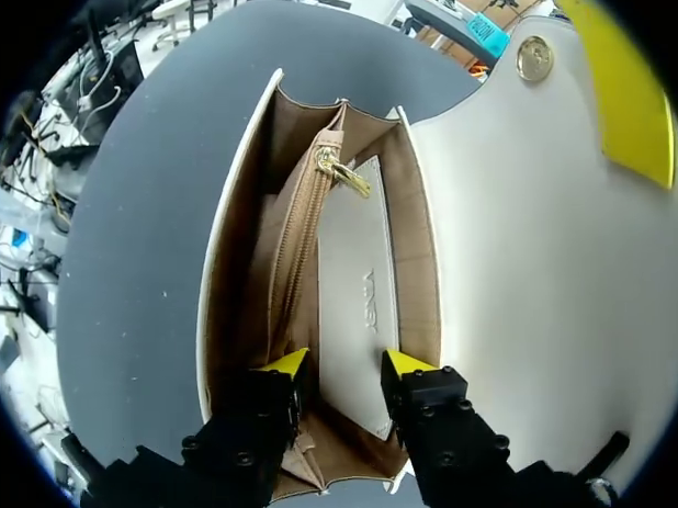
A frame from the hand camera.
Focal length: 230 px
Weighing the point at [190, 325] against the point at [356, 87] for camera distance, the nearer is the point at [190, 325].
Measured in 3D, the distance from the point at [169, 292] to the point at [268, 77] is 26 cm.
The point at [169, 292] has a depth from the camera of 15 cm.
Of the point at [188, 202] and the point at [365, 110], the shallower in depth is the point at [188, 202].
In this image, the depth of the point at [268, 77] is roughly 21 cm.
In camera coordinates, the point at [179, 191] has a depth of 17 cm.
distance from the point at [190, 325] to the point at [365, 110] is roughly 29 cm
